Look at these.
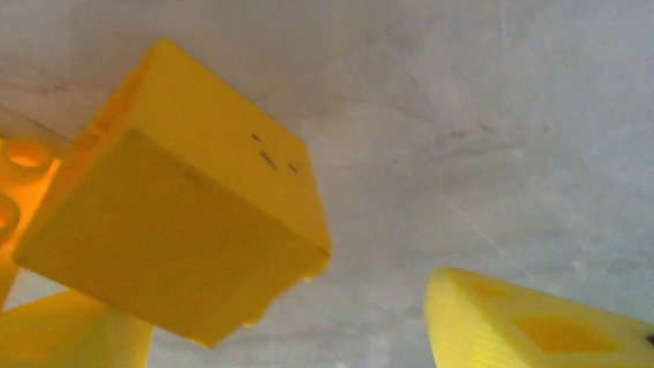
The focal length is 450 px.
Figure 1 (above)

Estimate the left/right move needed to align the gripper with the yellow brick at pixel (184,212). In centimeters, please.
1.5 centimeters left
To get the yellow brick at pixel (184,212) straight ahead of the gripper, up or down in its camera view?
up
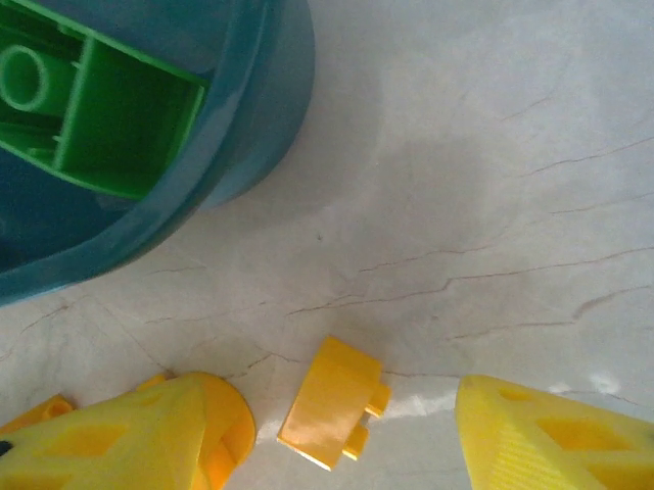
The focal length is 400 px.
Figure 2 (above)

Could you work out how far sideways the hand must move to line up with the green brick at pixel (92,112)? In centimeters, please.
5.1 centimeters left
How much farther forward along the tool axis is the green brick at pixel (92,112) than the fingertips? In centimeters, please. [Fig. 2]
2.2 centimeters
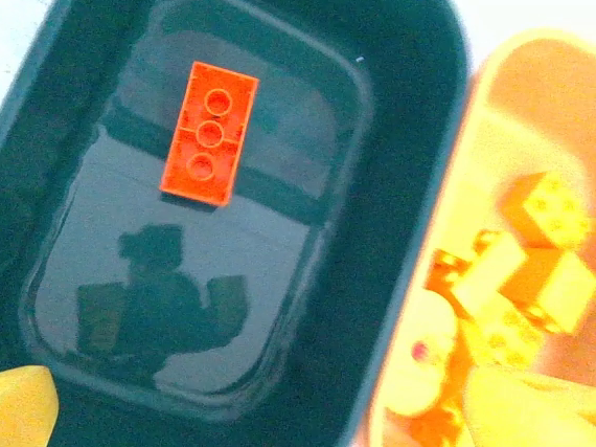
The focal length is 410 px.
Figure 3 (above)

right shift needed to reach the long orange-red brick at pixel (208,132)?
nope
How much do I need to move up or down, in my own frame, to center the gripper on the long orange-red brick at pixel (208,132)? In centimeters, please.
2.9 centimeters up
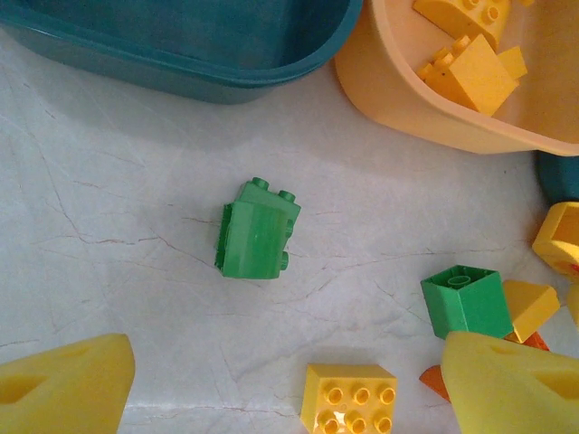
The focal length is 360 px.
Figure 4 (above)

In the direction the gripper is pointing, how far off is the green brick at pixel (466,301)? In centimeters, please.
8.8 centimeters
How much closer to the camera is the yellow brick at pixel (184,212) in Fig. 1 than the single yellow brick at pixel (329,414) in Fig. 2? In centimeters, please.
4.9 centimeters
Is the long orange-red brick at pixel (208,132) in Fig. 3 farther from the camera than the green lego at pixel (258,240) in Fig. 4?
yep
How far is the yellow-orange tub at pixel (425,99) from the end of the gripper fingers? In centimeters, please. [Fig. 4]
11.8 centimeters
